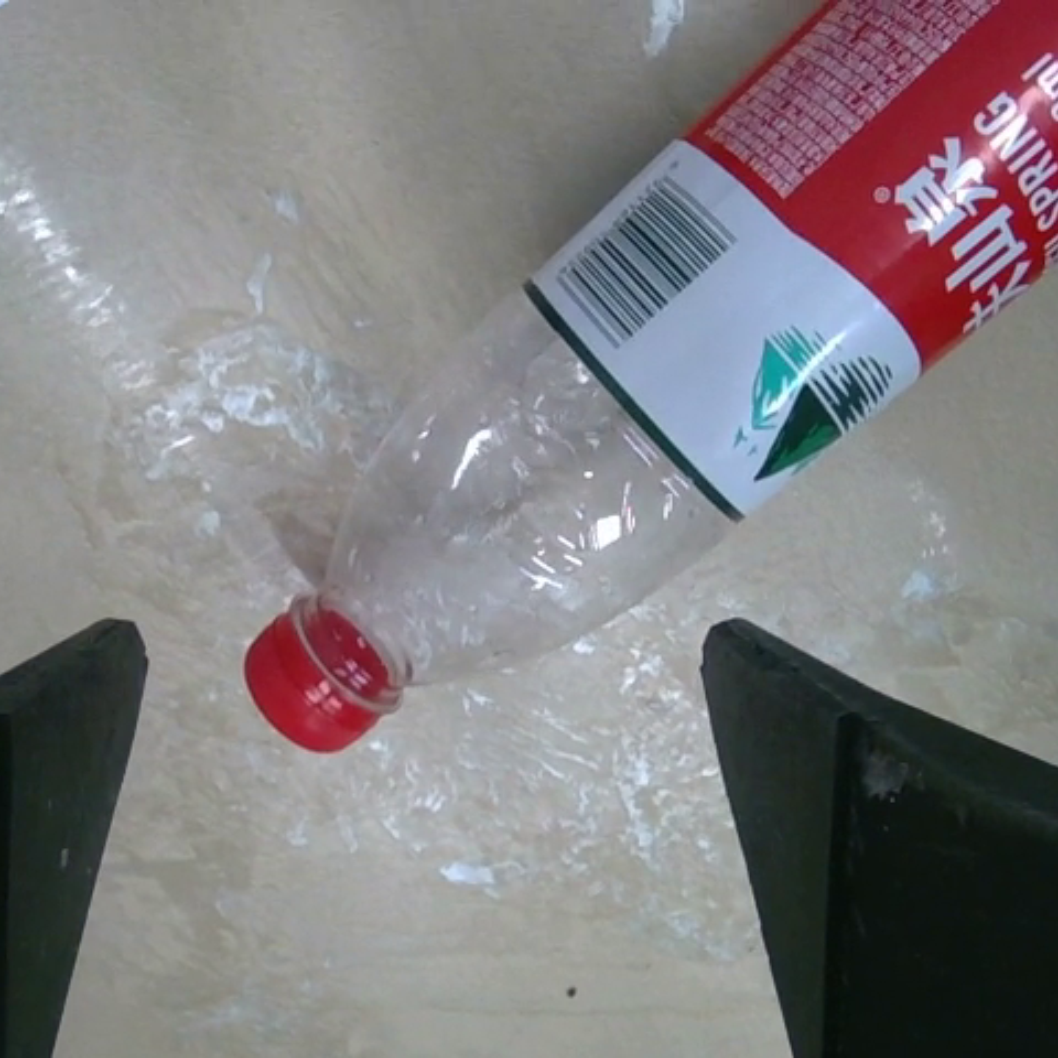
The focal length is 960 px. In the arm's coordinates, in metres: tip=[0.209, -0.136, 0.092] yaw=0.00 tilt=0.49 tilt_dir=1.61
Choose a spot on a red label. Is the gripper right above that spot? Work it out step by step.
Red label: at (948, 131)
Spot straight below the gripper: (428, 561)
Error right in the picture ≈ 0.078 m
Error up in the picture ≈ 0.074 m
Picture right, in the arm's axes = (cos(yaw), sin(yaw)) = (cos(0.00), sin(0.00)) = (1.000, 0.000)
Picture up, in the arm's axes = (-sin(yaw), cos(yaw)) = (0.000, 1.000)
Move = error right × picture right + error up × picture up = 0.078 × (1.000, 0.000) + 0.074 × (0.000, 1.000) = (0.078, 0.074) m
Target = tip + move = (0.209, -0.136) + (0.078, 0.074) = (0.287, -0.062) m
Distance to move = √(0.078² + 0.074²) = 0.108 m
Lined up (within 0.02 m)? 0.108 ≥ 0.02, so no
